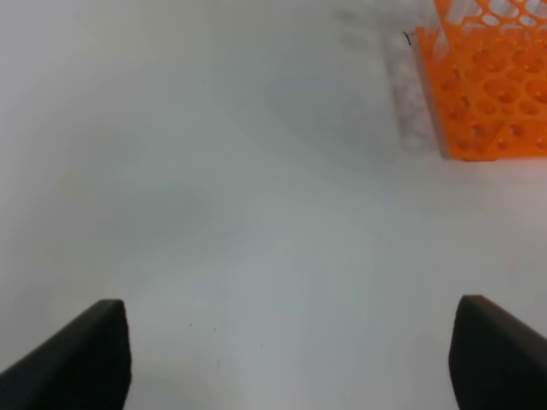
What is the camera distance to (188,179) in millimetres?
425

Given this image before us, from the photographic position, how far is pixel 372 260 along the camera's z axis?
382mm

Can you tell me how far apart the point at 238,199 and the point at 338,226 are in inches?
3.23

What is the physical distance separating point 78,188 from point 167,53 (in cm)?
18.5

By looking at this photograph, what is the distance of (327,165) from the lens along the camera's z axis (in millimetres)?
439

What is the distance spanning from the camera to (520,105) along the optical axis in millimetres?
401

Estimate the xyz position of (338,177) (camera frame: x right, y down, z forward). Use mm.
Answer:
(55, -20, 432)

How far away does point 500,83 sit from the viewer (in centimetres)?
40.5

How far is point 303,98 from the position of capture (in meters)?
0.492

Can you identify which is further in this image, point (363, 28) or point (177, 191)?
point (363, 28)

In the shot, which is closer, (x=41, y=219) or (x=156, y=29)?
(x=41, y=219)

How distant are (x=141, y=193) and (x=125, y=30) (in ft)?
0.740

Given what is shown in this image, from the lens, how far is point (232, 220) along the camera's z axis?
40.1 centimetres

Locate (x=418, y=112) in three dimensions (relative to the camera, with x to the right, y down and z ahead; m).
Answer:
(0.135, -0.083, 0.483)

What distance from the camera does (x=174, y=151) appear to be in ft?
1.457

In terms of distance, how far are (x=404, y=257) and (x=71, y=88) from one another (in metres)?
0.338

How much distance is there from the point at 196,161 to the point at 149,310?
13.9 centimetres

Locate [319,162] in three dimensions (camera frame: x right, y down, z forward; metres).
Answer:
(0.040, -0.033, 0.441)

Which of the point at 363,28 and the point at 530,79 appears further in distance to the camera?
the point at 363,28

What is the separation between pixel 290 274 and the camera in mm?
372
